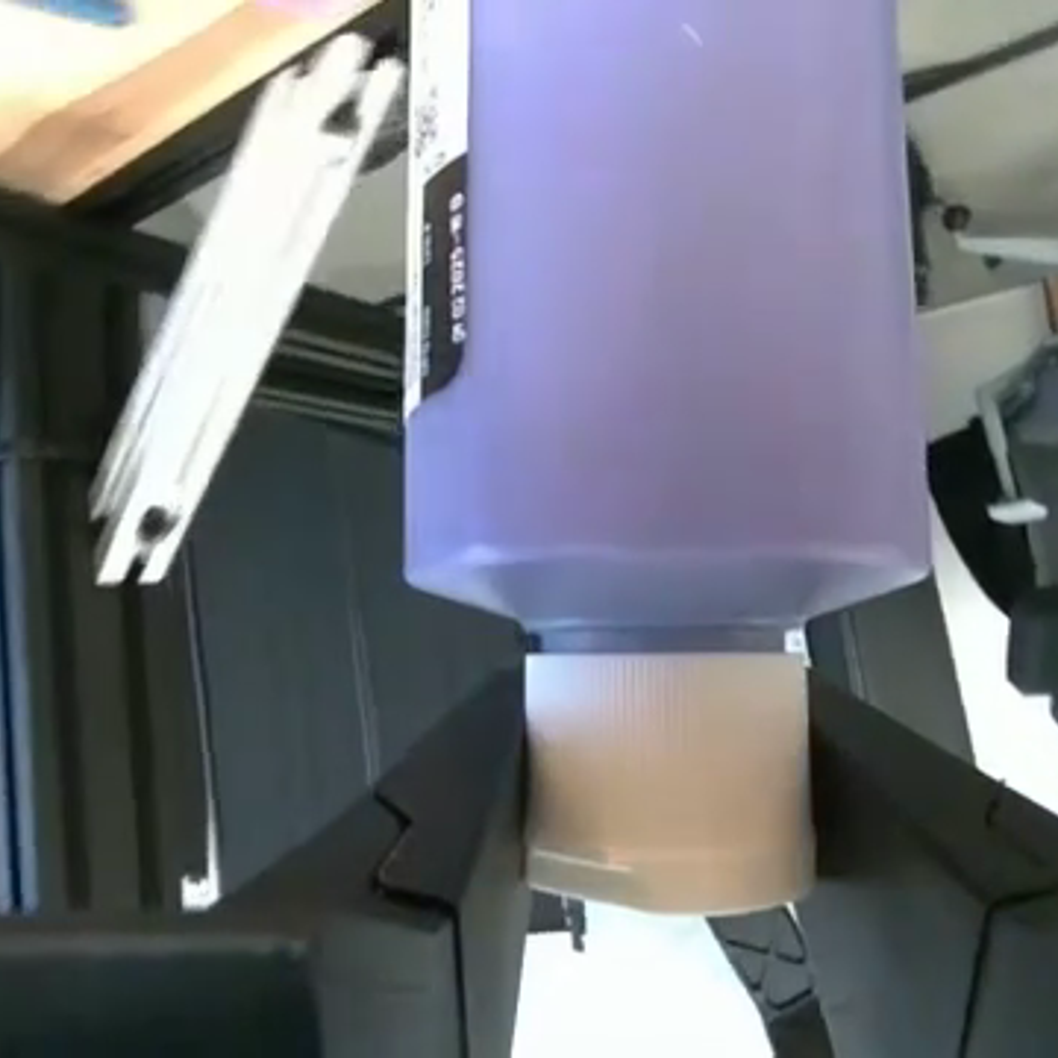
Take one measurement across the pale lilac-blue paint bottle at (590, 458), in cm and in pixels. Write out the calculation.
True size ≈ 4.4 cm
Edge pixels: (407, 458), (921, 458)
Size in pixels = 921 - 407 = 514 px
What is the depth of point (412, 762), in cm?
8.0
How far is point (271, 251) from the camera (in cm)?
23.3
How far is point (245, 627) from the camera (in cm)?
300.3
